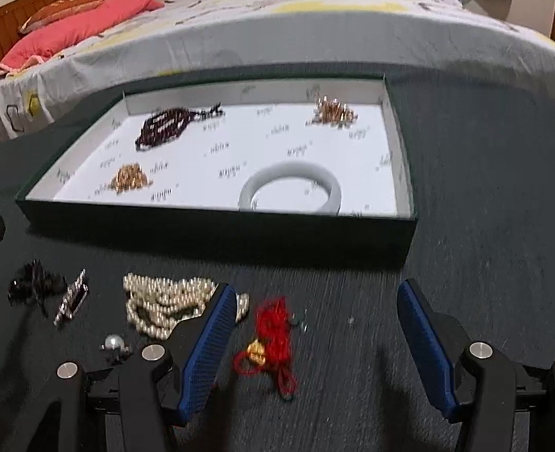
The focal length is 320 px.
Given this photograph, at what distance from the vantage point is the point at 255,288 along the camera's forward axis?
17.6 centimetres

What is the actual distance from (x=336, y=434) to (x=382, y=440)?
0.021m

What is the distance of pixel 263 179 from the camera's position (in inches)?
9.13

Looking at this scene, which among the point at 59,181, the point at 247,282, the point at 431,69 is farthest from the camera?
the point at 431,69

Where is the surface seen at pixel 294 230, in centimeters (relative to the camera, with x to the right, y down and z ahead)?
(0.9, 0.2, 16.9)

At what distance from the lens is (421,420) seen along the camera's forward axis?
0.112 meters

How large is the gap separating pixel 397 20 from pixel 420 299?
1.601 feet

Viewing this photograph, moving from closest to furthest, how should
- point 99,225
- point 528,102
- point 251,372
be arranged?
1. point 251,372
2. point 99,225
3. point 528,102

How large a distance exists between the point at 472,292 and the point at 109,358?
0.208 m

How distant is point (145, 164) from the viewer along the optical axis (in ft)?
0.927

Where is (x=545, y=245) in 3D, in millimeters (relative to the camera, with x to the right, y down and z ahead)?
(181, 17, 161)

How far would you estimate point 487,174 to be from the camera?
0.724ft

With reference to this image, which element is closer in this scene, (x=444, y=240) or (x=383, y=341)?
(x=383, y=341)

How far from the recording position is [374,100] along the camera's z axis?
304mm

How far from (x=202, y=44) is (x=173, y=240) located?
47.4 cm

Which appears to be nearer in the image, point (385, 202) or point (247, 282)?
point (247, 282)

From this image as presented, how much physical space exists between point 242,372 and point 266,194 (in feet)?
0.412

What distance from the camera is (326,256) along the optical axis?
0.181m

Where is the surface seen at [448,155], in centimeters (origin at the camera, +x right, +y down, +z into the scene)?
(14.9, -6.1, 24.4)

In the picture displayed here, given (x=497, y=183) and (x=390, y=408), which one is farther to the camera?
(x=497, y=183)

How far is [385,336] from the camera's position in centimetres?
14.5

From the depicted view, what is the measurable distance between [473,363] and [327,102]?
28.0 centimetres

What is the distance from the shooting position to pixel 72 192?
0.885 ft
